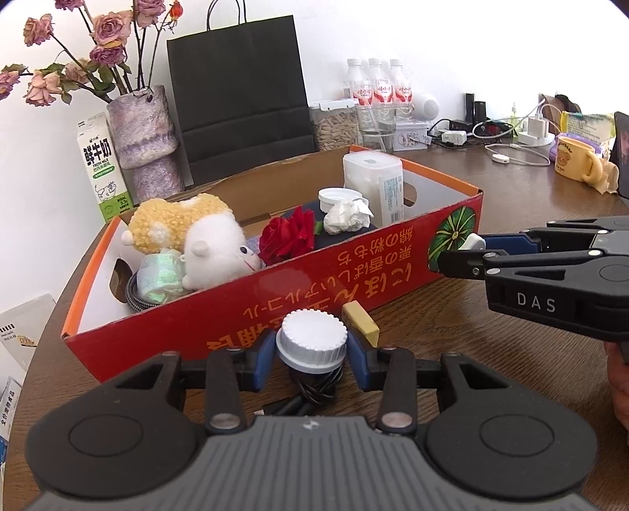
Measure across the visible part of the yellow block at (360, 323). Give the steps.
Actual size ≈ 3.4 cm
Edges: (343, 304), (378, 341)
Apparent size = √((378 - 343)² + (341 - 304)²) = 51 px
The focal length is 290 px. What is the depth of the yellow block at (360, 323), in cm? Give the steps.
Depth = focal length × actual size / apparent size = 290 × 3.4 / 51 = 19.3 cm
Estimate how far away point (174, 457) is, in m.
0.043
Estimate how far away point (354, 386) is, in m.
0.166
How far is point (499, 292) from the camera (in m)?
0.115
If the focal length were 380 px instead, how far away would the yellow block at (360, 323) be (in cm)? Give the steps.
Depth = focal length × actual size / apparent size = 380 × 3.4 / 51 = 25.3 cm
